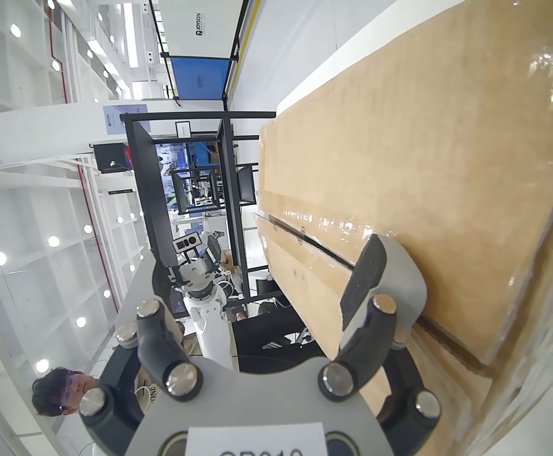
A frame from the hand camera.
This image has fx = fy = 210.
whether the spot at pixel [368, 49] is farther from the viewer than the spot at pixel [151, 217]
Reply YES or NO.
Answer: NO
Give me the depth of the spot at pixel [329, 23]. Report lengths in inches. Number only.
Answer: 44.7
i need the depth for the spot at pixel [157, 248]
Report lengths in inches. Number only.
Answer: 30.6
